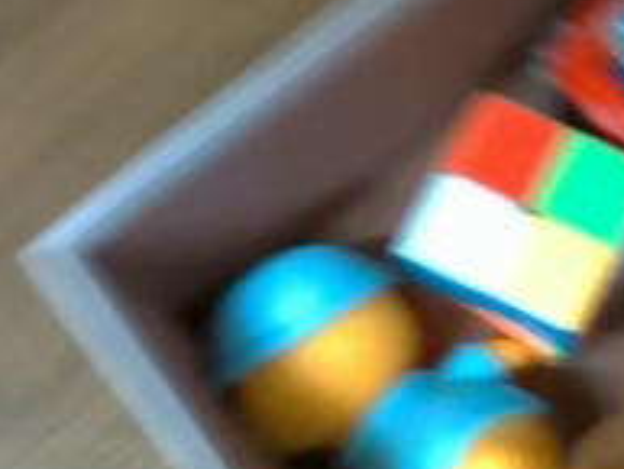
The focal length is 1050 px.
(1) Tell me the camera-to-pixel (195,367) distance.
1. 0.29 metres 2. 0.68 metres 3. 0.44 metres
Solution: 1
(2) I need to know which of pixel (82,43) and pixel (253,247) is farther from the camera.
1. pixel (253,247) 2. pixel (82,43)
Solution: 2
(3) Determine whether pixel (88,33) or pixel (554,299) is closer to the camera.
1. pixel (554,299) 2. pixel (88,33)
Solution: 1
